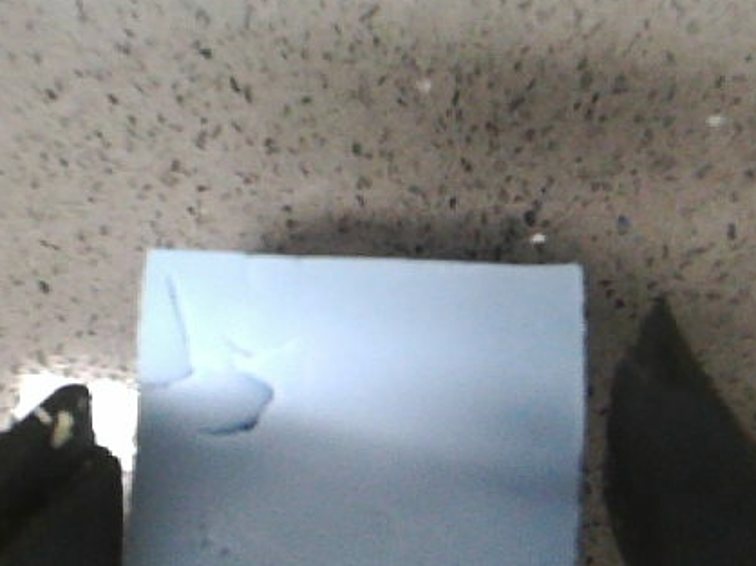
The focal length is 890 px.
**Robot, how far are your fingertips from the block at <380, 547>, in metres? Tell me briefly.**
The gap is 0.013m.

